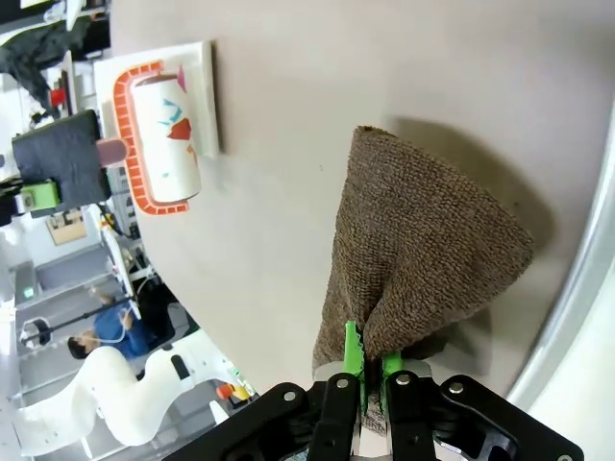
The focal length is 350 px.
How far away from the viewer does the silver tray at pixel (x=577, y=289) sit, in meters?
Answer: 0.091
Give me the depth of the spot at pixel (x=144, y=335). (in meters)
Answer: 2.397
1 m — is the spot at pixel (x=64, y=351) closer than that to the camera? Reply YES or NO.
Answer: NO.
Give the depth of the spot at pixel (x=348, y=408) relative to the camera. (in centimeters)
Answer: 8.7
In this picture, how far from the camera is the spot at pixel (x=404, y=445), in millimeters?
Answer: 71
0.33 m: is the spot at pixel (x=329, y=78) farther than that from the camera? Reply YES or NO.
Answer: NO.
